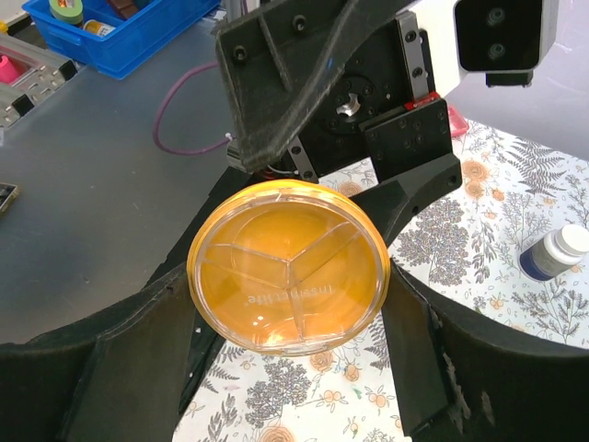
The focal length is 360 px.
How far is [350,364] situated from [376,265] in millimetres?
347

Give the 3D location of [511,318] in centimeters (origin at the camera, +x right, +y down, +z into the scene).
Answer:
(28.7, 12.3, 47.5)

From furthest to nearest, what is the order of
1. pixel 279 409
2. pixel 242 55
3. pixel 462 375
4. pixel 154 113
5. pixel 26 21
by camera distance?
pixel 26 21
pixel 154 113
pixel 279 409
pixel 242 55
pixel 462 375

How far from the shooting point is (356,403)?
416 mm

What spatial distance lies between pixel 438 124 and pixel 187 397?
386mm

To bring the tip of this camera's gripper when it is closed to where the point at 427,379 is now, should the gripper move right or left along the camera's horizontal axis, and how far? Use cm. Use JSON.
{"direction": "right", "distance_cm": 3.7}

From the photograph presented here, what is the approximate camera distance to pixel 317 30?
0.161 metres

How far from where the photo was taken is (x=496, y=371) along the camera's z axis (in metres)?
0.063

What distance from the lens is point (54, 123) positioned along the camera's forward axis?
620 millimetres

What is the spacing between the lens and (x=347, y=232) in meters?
0.128

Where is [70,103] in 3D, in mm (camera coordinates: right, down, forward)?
(-405, -219, 645)

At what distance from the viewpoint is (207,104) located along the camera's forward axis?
65.2cm

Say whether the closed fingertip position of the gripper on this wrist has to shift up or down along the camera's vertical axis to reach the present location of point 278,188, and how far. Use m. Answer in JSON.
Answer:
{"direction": "up", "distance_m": 0.031}

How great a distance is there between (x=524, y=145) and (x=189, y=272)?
0.691 m

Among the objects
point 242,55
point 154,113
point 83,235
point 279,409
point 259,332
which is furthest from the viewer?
point 154,113

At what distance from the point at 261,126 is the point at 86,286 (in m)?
0.452

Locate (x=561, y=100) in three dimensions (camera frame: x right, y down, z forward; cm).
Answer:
(45.7, -21.2, 61.1)

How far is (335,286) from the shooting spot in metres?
0.139

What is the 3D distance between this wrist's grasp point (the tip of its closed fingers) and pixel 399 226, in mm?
89

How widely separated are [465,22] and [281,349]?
0.191 m

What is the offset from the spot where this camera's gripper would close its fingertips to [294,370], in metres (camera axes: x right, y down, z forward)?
(0.002, 0.155, 0.282)

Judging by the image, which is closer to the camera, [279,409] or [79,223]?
[279,409]

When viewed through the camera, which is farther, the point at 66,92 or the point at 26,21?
the point at 26,21

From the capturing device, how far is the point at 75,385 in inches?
2.45

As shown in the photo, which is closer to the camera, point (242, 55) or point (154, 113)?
point (242, 55)

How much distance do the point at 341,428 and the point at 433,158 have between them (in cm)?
32.3

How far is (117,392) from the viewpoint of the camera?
0.252ft
